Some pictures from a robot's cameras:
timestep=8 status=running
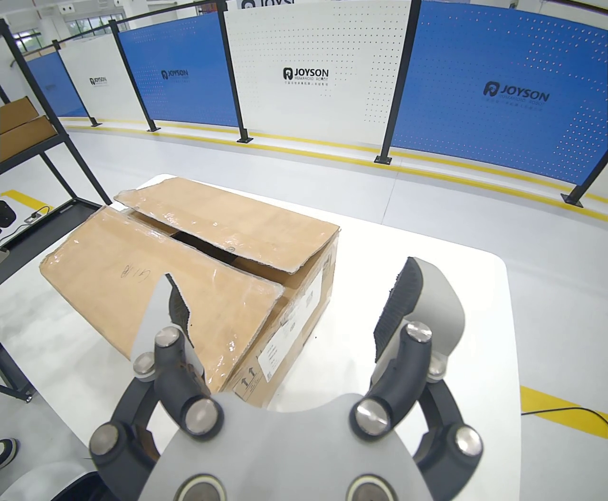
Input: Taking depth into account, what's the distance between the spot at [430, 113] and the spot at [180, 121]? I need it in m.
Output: 2.65 m
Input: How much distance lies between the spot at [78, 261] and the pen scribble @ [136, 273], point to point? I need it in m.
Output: 0.09 m
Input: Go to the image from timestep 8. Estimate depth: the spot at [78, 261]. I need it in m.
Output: 0.26 m
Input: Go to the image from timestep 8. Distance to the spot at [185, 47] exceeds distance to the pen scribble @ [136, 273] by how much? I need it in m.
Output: 1.82 m
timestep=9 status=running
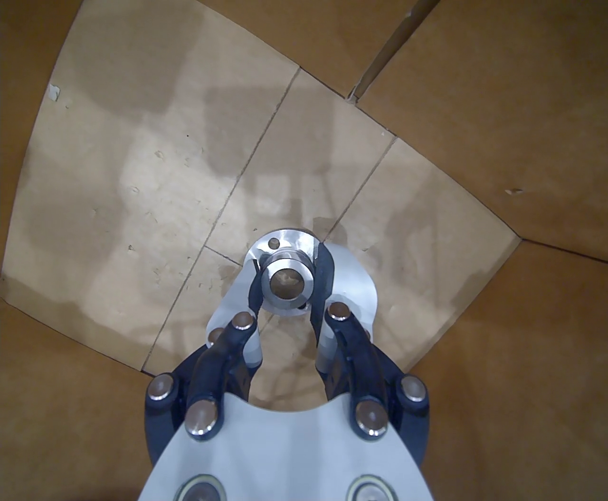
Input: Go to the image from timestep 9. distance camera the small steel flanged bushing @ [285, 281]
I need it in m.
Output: 0.13 m
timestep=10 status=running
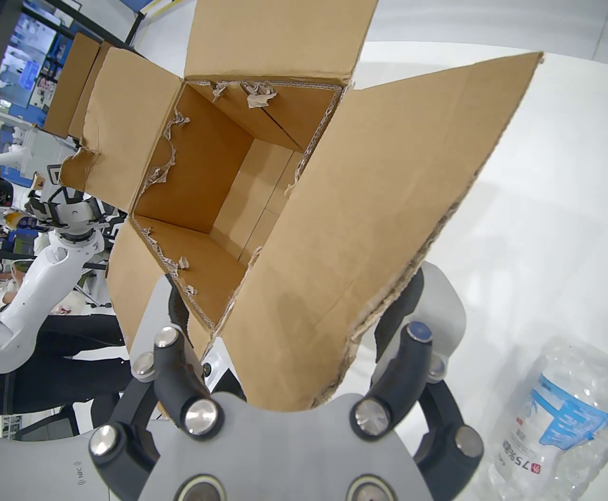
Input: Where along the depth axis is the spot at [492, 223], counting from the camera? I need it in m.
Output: 0.23 m
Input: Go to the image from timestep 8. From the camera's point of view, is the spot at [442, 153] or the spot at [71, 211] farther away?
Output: The spot at [442, 153]
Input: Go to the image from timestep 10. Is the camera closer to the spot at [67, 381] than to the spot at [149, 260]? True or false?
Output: False
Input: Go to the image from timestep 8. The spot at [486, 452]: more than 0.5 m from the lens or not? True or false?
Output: False
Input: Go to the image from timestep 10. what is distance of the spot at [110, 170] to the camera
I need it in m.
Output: 0.36 m
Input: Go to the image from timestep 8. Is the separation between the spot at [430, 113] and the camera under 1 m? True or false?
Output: False
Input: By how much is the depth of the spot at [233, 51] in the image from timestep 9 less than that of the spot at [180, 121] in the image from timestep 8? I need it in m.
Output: 2.56 m
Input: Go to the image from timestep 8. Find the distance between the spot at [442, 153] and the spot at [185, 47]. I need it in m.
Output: 2.55 m
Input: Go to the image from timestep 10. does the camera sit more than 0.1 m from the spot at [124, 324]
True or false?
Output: True
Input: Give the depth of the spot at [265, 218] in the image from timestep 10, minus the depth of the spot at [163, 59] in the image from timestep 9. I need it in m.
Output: 0.30 m
